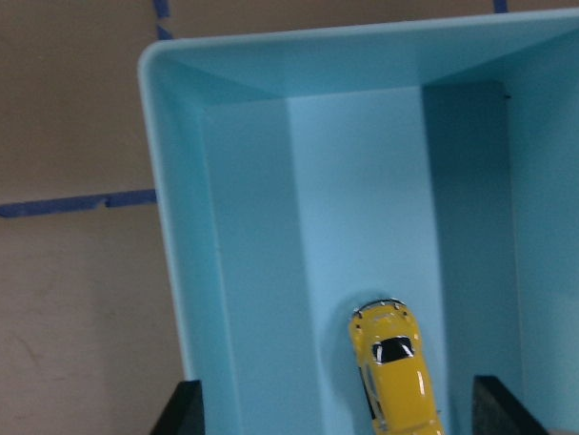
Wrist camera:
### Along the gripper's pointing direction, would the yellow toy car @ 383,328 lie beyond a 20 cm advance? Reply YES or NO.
NO

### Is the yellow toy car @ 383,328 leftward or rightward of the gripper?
right

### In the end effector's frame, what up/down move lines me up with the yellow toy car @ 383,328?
down: 2.4 cm

